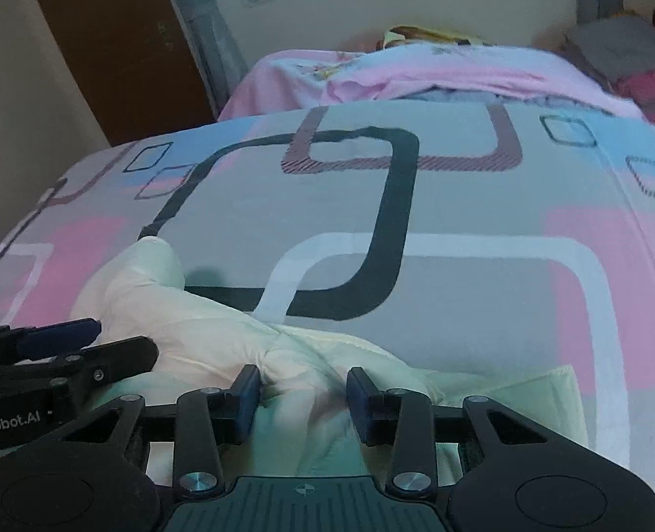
Prompt: What distance separates the spot at (393, 414) from the camera?
Response: Maybe 9.6 centimetres.

Prompt: What distance separates the spot at (357, 388) from the camera?
Response: Maybe 11.1 centimetres.

Prompt: What distance separates the spot at (76, 70) from the camera?
Response: Maybe 159.1 centimetres.

Prompt: What distance separates the spot at (478, 432) from the camera?
Response: Maybe 7.2 centimetres.

